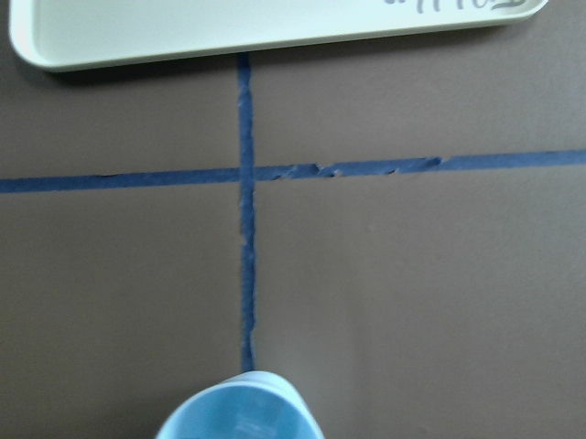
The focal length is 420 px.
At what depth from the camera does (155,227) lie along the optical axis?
0.917 feet

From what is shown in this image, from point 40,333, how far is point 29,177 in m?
0.104

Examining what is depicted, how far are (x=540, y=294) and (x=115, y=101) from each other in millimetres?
310

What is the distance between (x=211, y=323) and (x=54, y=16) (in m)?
0.248

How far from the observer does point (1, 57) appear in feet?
0.991

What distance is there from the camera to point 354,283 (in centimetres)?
27.0

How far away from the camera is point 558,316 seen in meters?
0.265

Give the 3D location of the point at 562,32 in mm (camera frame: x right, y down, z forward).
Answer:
(188, -131, 295)

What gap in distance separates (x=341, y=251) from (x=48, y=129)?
8.58 inches

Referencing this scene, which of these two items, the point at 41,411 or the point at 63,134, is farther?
the point at 63,134

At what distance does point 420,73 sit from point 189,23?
0.546 feet

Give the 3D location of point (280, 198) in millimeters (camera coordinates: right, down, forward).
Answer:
(-9, -13, 281)

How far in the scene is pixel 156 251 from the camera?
27.7cm

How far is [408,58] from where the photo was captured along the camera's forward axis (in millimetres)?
295

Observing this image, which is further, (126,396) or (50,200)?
(50,200)

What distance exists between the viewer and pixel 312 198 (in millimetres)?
280

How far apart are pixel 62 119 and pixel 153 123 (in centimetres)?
6.4

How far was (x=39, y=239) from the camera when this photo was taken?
0.280 meters

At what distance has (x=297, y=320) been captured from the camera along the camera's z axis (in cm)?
26.8

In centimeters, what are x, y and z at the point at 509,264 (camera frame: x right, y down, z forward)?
(13.8, 3.0, 27.0)
